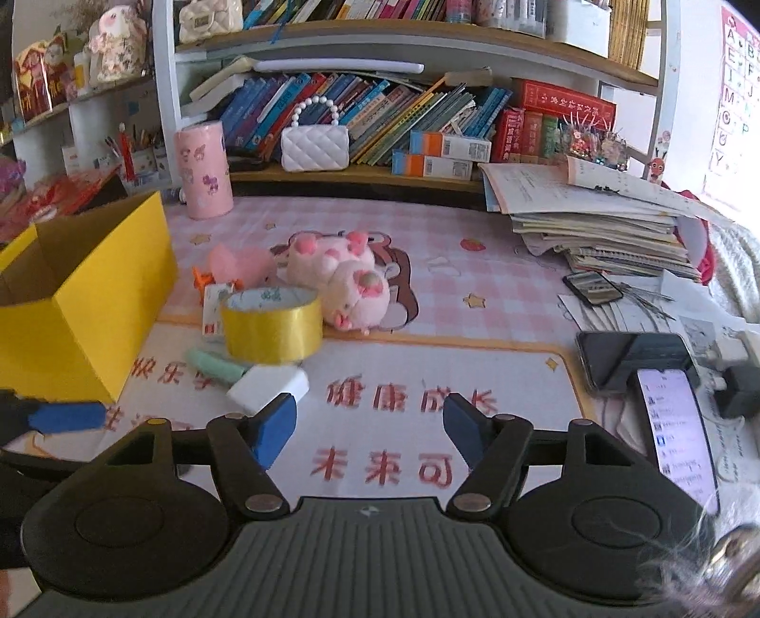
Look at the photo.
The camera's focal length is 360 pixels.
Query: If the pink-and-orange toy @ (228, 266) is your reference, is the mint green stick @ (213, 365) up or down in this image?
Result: down
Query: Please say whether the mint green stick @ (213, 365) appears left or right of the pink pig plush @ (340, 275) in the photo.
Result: left
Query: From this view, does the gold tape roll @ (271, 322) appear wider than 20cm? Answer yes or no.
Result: no
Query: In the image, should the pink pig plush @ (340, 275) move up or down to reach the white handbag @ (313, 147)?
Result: up
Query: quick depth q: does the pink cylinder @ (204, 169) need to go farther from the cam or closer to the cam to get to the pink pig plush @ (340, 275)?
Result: closer
